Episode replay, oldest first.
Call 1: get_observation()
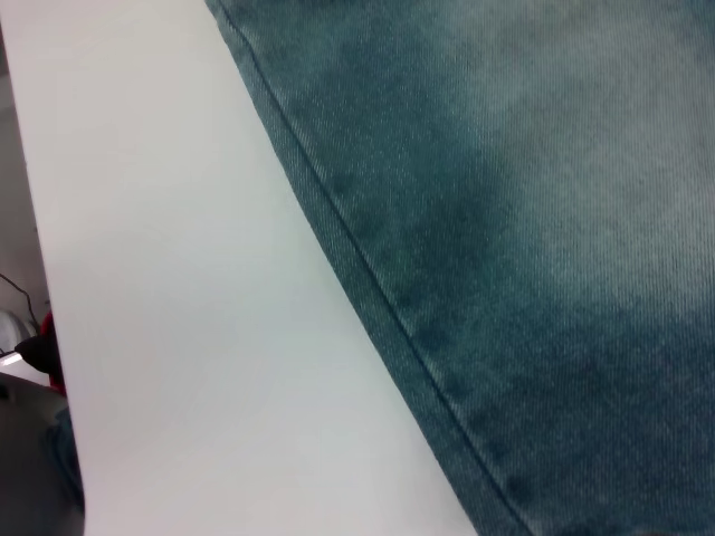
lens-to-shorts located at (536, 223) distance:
223 mm
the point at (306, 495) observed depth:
216 mm
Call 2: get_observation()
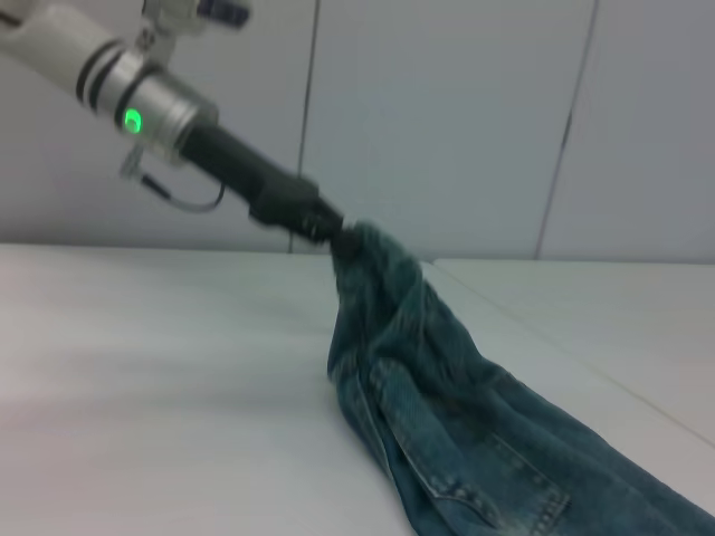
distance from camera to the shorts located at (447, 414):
491 mm
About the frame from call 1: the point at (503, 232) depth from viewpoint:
224 mm
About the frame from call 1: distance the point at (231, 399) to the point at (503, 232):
108 mm
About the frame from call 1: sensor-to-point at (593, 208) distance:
221 mm
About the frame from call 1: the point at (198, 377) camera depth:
237 mm
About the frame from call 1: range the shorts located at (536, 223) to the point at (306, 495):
115 mm
